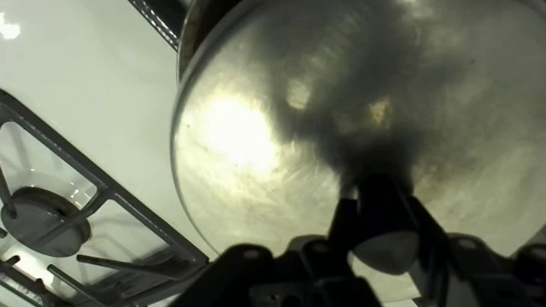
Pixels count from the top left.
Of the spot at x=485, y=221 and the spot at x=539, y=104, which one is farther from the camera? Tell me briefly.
That's the spot at x=485, y=221.
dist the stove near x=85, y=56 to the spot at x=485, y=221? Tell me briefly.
Roughly 27.2 cm in a straight line.
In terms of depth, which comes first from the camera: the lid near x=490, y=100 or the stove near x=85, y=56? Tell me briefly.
The lid is closer to the camera.
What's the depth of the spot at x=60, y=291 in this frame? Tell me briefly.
About 53.7 cm from the camera.
